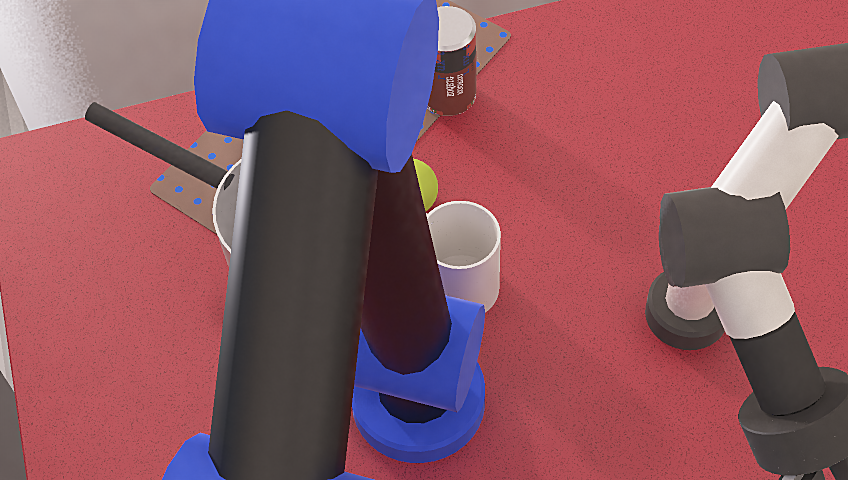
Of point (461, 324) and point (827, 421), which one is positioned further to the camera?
point (461, 324)

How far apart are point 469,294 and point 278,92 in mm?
677

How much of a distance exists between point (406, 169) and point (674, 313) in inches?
23.01

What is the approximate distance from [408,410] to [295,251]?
59.2 cm

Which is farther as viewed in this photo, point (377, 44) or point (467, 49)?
point (467, 49)

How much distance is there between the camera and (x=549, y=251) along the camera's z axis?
1.472 meters

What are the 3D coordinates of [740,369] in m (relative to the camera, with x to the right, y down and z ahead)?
(0.324, 0.133, 1.386)

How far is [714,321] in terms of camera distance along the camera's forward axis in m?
1.377

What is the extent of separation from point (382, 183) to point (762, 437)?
328mm

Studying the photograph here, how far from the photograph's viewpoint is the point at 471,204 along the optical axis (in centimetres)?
138.4

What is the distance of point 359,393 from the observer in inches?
53.03

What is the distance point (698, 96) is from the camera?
1581 millimetres

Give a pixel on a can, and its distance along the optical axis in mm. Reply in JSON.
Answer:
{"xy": [454, 63], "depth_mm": 1493}

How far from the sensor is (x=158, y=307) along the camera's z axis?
1.450 metres

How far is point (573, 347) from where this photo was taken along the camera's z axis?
140.6 cm

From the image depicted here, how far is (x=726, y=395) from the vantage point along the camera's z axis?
4.495 ft

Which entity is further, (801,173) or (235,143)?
(235,143)

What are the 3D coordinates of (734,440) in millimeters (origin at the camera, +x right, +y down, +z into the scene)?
(308, 199, 1343)
